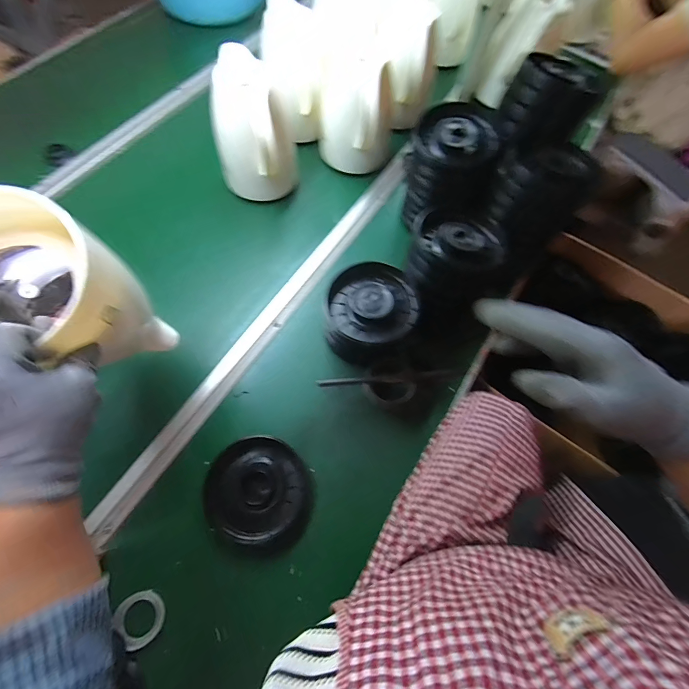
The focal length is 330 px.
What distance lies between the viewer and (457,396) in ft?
1.837

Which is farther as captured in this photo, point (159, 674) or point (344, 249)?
point (344, 249)

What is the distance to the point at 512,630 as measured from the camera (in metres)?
0.234

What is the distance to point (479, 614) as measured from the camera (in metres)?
0.239

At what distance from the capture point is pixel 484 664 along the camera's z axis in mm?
201

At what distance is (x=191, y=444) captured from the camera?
0.512m

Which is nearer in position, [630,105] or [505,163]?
[505,163]

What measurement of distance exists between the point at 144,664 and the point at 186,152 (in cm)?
76.4

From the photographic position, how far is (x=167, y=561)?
0.466m

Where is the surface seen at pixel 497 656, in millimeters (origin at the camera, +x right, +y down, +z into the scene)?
(97, 197, 208)

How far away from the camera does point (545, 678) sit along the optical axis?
0.198 metres

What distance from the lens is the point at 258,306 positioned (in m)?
0.652

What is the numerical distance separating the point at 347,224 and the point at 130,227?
398mm

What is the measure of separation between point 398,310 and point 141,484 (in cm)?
45.3

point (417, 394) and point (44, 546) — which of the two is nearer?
point (44, 546)

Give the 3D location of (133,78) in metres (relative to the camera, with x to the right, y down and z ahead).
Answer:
(-0.572, -0.719, 0.891)

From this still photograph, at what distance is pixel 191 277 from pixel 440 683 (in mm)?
642

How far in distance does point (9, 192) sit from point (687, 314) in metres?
1.259

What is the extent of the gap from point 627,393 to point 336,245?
0.522m

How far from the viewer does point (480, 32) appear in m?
0.821

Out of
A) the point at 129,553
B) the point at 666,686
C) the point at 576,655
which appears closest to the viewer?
the point at 666,686

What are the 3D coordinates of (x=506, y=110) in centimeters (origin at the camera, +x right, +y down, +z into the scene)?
(28.9, -41.8, 58.8)

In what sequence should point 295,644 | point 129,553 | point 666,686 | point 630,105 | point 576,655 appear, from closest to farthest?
point 666,686
point 576,655
point 295,644
point 129,553
point 630,105
